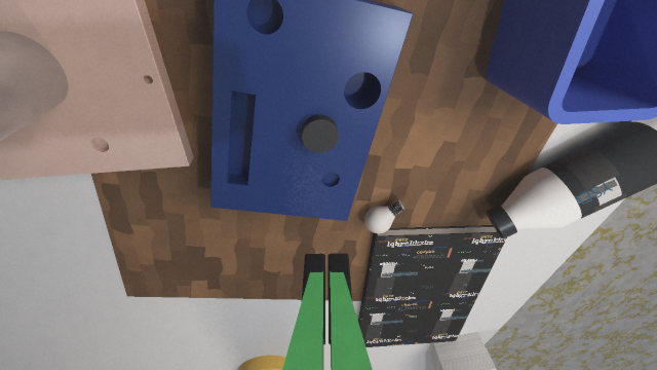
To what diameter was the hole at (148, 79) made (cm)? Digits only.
0.6
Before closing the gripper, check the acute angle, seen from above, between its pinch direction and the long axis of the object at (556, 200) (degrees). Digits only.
34
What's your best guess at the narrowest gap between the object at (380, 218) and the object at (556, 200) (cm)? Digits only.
7.8
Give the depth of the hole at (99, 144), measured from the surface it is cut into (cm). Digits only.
0.6
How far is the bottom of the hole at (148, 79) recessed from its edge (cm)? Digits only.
0.6
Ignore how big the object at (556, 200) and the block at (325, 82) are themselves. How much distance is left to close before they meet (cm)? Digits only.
13.4
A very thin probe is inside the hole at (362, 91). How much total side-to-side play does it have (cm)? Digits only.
2.5
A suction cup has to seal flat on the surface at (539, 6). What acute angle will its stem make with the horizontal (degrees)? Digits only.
0
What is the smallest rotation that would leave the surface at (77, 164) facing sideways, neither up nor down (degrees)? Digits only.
90
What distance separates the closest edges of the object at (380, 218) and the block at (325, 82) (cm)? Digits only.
2.5
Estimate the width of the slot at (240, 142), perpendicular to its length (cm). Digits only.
1.5
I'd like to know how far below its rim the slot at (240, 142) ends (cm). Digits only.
1.3
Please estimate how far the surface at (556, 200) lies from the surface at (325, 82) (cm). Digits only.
21.7
